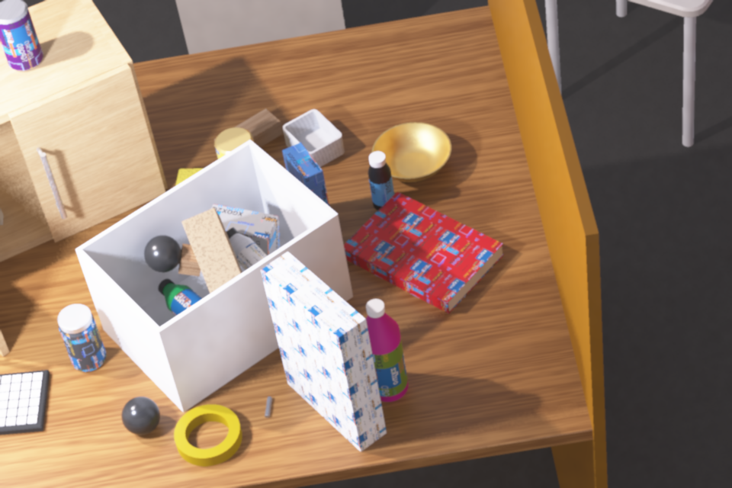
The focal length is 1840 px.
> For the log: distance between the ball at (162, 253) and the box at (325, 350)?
~0.43 m
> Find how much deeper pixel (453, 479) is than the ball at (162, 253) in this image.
~0.84 m
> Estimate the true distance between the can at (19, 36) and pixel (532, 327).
~1.05 m
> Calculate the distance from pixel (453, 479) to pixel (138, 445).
~1.10 m
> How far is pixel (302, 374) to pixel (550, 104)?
~0.64 m
